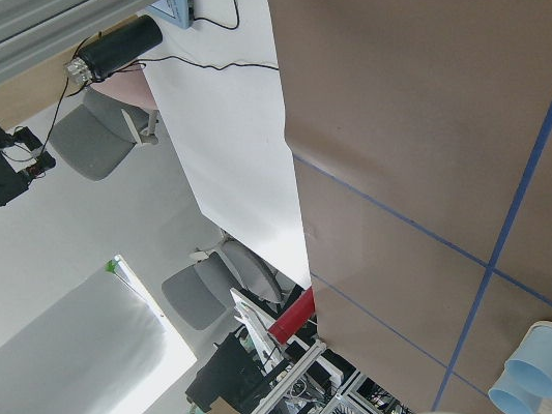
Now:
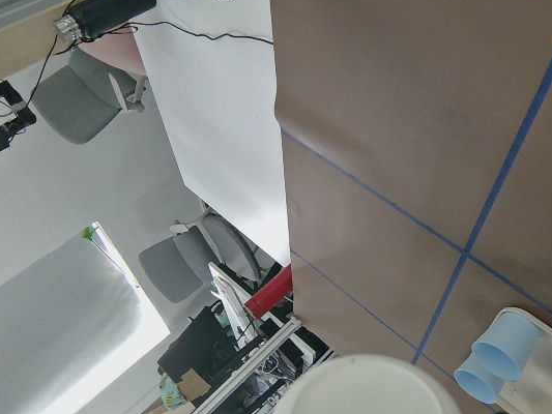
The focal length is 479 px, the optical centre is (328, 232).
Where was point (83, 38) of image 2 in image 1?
[93, 79]
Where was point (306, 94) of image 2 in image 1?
[314, 118]
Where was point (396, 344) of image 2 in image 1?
[424, 363]
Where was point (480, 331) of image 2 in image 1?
[512, 347]
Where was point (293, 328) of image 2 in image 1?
[319, 351]
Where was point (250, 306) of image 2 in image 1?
[274, 332]
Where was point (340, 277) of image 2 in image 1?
[362, 298]
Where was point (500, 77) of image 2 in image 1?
[513, 87]
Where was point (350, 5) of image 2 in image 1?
[353, 27]
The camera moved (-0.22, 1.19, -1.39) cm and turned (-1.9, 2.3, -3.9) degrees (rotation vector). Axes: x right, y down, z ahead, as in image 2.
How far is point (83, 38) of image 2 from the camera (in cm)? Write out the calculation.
In image 1: (93, 79)
Lens distortion: small
With the camera's turn undone = (93, 79) rotated by (1.9, -2.3, 3.9) degrees = (78, 41)
Shift in x = 78 - 83 = -5 px, too small to triangulate
Depth: about 106.1 cm
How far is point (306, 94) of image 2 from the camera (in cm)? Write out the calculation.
In image 1: (314, 118)
Lens distortion: small
With the camera's turn undone = (314, 118) rotated by (1.9, -2.3, 3.9) degrees = (303, 100)
Shift in y = 100 - 94 = 6 px, too small to triangulate
Depth: about 75.8 cm
